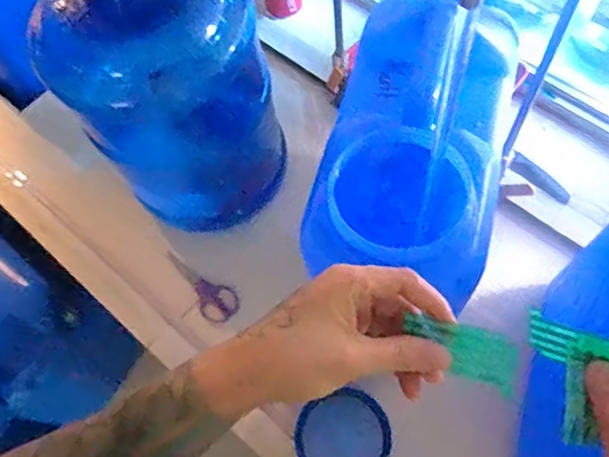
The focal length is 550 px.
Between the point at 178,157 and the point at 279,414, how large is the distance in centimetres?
37.8

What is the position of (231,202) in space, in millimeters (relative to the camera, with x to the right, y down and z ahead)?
(-115, -41, 878)

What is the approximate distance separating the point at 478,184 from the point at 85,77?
0.465 m

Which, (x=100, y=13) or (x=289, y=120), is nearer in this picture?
(x=100, y=13)

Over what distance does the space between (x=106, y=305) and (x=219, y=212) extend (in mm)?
382

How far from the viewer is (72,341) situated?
1.089 meters

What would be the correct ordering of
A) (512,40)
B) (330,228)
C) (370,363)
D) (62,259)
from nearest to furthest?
(370,363)
(330,228)
(512,40)
(62,259)

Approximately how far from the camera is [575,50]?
0.888 m

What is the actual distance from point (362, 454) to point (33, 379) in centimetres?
68.8

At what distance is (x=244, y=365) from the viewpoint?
0.316 meters

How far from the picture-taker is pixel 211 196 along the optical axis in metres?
0.853

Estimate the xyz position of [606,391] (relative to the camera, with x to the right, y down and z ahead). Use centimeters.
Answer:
(15.9, 8.6, 28.5)

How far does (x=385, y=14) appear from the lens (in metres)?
0.553

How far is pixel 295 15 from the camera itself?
1.075 meters

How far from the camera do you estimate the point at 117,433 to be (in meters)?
0.336

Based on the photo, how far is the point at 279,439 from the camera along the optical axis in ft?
2.381

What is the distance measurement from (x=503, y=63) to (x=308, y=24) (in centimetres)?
64.7

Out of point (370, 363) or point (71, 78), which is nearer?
point (370, 363)

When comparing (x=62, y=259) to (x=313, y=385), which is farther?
(x=62, y=259)

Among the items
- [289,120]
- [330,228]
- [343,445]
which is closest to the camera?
[330,228]

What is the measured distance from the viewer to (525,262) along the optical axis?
837 mm

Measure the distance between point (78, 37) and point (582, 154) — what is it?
766 mm

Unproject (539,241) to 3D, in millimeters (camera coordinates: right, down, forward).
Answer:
(359, 19, 824)
